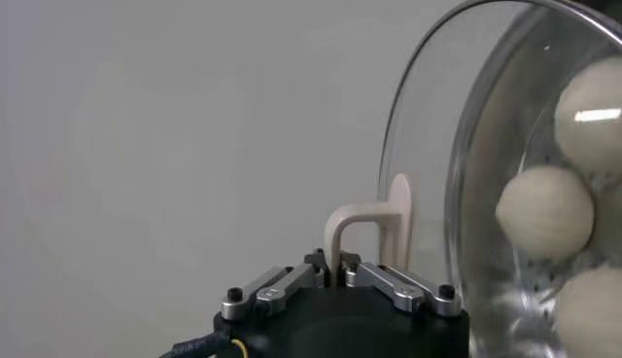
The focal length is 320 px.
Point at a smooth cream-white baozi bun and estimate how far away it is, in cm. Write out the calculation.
Location: (545, 206)
Edge pixels: (522, 173), (571, 253)
Apparent size = √((571 − 522)² + (253 − 173)²) = 94 px
Physical size ≈ 7.5 cm
Distance = focal length × physical size / apparent size = 320 × 7.5 / 94 = 25.5 cm
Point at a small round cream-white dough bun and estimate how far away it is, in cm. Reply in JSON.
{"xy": [588, 309], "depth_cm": 20.5}
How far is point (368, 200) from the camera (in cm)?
51.9
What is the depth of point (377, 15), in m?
0.486
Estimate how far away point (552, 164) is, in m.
0.286
